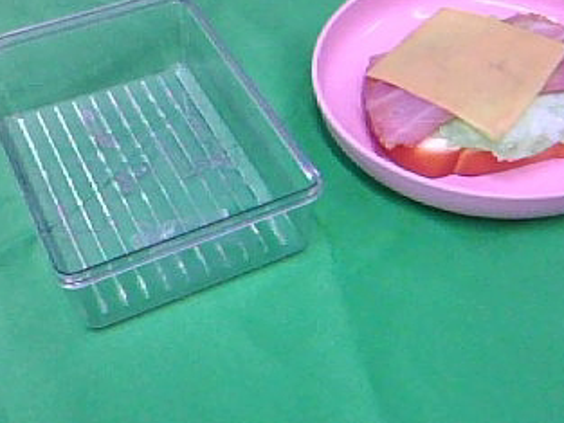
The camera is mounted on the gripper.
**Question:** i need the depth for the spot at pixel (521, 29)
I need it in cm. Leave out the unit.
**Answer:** 53.2

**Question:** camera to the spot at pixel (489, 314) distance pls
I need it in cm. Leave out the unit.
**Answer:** 43.3

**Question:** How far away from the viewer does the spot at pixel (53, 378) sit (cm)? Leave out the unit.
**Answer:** 41.4

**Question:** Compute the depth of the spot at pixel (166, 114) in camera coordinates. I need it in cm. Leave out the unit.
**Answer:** 53.7

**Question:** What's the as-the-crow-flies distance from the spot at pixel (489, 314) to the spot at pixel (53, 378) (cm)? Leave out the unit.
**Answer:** 21.1

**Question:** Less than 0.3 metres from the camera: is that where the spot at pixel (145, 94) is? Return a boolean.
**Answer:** false

